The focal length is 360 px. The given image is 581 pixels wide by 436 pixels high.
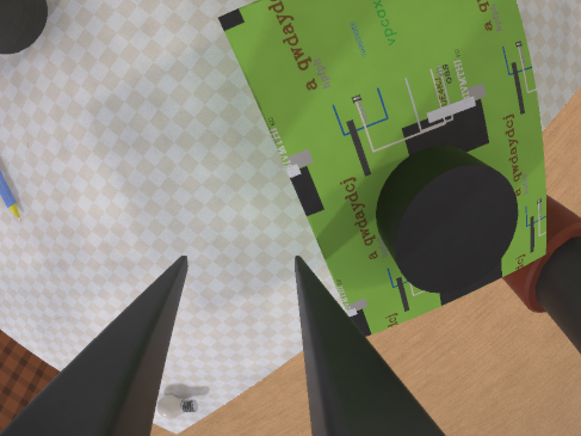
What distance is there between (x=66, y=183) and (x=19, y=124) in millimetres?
50

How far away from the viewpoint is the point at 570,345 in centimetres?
157.0

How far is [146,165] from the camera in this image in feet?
0.65

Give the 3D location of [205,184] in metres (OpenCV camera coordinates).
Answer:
(-0.049, -0.020, 0.206)

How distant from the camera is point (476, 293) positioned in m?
1.27

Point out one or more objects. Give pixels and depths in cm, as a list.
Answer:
- box [393,98]: 11.6 cm
- cylinder [446,218]: 11.2 cm
- ball [11,16]: 11.8 cm
- bulb [174,406]: 27.4 cm

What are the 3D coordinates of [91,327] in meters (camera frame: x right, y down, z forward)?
(-0.159, 0.089, 0.249)

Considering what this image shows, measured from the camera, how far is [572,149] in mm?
1036

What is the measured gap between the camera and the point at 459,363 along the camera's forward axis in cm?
146.6

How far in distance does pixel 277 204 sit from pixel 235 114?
59mm

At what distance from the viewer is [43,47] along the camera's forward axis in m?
0.16

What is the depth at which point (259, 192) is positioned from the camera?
211 mm

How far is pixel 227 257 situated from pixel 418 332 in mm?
1309

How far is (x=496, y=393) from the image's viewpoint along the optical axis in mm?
1653

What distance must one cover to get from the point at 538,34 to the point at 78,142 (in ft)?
0.98
